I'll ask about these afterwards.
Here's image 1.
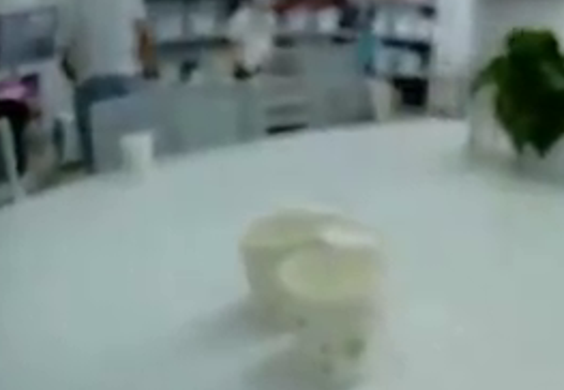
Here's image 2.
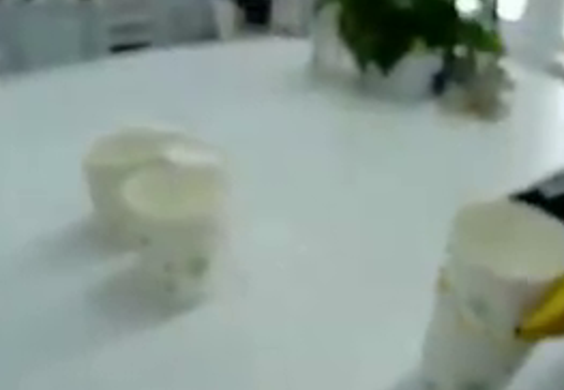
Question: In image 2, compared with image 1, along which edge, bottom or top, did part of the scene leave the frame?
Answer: top

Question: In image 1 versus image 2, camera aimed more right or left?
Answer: left

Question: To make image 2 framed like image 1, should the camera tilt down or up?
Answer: up

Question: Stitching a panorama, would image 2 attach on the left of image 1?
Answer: no

